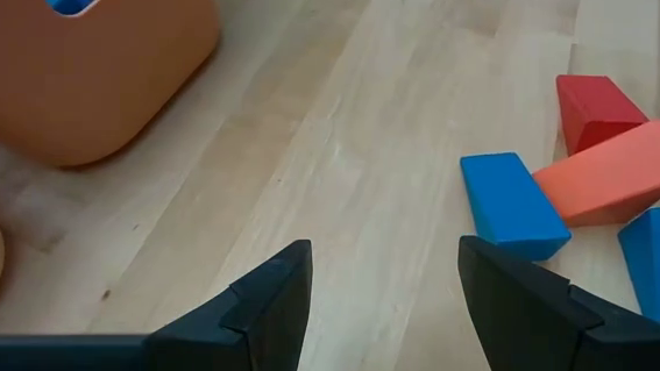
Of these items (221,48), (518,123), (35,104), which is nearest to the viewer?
(35,104)

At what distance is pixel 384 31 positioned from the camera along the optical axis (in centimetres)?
25.9

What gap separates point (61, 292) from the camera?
0.624 feet

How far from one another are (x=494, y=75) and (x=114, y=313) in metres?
0.245

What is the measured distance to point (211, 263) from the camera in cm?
18.9

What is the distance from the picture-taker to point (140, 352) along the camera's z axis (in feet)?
0.118

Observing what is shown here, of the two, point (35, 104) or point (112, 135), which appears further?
point (112, 135)

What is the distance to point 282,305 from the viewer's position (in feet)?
0.248

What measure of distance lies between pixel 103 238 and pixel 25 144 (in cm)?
6.1

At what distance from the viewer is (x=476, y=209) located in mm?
174

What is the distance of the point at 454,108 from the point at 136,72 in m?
0.179

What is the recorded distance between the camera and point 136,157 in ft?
0.751

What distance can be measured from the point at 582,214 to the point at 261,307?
0.158 metres

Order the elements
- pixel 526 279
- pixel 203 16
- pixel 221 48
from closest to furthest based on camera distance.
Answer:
pixel 526 279, pixel 203 16, pixel 221 48

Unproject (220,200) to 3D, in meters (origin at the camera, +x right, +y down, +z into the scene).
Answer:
(-0.059, 0.008, 0.206)

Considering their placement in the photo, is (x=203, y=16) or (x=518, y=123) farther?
(x=203, y=16)

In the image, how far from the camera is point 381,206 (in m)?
0.193

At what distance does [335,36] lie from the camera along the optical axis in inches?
10.35

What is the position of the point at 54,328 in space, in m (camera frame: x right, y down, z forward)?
(-0.131, 0.068, 0.181)

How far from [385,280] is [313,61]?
155mm

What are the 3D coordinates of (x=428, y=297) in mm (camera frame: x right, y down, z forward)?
(45, 50, 167)

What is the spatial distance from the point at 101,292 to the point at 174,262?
0.037 metres

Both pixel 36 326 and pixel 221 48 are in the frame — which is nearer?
pixel 36 326
